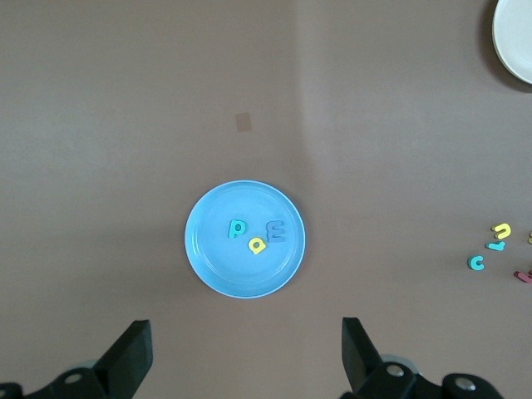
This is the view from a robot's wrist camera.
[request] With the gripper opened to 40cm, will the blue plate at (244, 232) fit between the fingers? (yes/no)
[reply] Yes
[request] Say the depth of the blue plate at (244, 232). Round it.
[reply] Roughly 55cm
